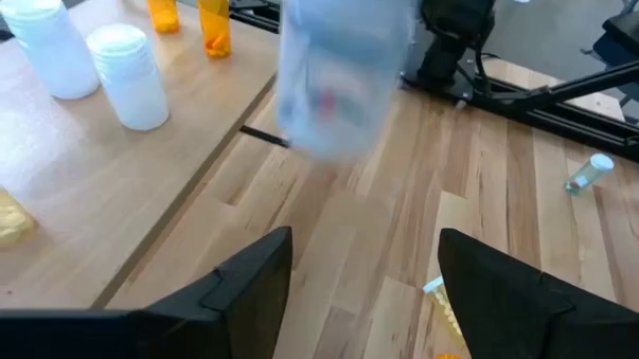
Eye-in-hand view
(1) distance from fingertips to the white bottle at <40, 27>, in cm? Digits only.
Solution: 24.6
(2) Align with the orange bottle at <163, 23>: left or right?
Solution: left
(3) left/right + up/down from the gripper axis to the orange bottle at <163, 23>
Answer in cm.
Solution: 17.0 to the left, then 8.7 up
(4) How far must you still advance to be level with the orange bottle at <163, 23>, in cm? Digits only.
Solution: 23.9
